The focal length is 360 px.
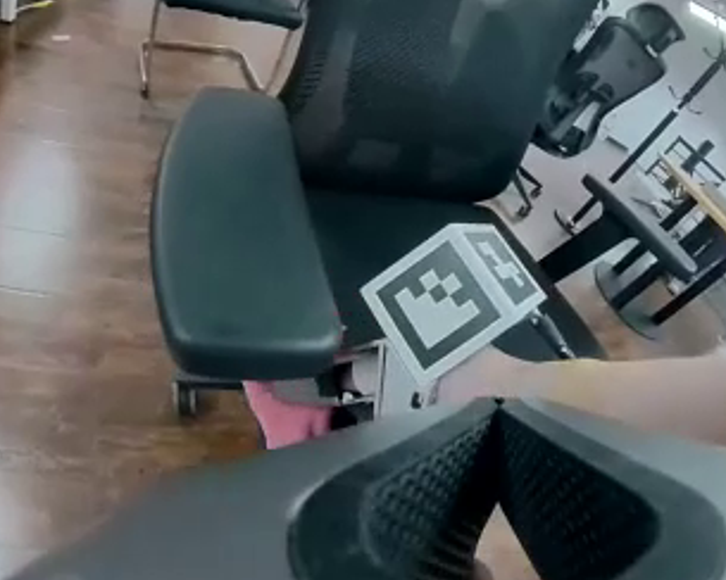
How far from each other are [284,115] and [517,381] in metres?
0.247

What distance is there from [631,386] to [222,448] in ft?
2.417

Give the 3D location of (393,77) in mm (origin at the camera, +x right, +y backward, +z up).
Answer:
(27, -431, 279)

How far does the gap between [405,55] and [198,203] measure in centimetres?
37.5

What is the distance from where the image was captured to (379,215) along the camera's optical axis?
0.545m

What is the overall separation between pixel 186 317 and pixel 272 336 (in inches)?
1.34

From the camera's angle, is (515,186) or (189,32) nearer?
(189,32)

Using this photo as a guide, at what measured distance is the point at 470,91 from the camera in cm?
47.1

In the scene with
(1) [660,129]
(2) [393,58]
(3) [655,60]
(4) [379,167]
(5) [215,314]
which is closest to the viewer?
(5) [215,314]

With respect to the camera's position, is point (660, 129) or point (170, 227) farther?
point (660, 129)

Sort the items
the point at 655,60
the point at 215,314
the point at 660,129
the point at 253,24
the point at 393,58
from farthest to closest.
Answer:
the point at 253,24 → the point at 660,129 → the point at 655,60 → the point at 393,58 → the point at 215,314

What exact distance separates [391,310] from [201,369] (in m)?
0.094

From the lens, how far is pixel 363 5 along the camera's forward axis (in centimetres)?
36.1

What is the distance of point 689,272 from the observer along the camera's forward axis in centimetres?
35.2

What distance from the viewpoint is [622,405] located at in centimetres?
14.5

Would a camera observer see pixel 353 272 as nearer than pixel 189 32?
Yes

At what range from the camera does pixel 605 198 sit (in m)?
0.446

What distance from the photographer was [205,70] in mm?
1390

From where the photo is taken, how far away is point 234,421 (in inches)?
29.28

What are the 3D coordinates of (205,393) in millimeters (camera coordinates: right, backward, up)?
(-323, -757, -210)

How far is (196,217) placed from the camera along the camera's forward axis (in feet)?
0.573

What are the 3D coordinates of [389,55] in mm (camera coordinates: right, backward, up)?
(17, -410, 298)

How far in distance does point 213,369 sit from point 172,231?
0.211 feet
